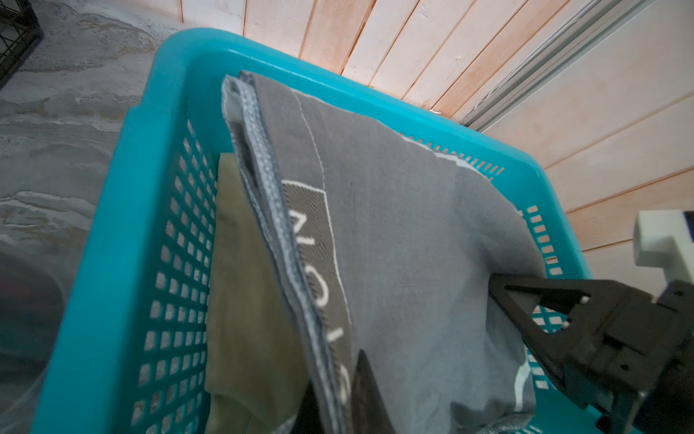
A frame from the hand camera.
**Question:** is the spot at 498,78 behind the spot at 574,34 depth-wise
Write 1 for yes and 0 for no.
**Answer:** 1

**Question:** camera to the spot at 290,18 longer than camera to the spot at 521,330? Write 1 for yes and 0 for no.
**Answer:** 1

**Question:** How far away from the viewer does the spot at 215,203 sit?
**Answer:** I'd estimate 17.6 cm.

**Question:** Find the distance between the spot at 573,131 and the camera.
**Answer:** The depth is 34.3 cm.

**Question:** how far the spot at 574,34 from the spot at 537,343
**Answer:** The distance is about 39.2 cm.

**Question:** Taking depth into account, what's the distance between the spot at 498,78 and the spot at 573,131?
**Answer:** Approximately 13.0 cm.

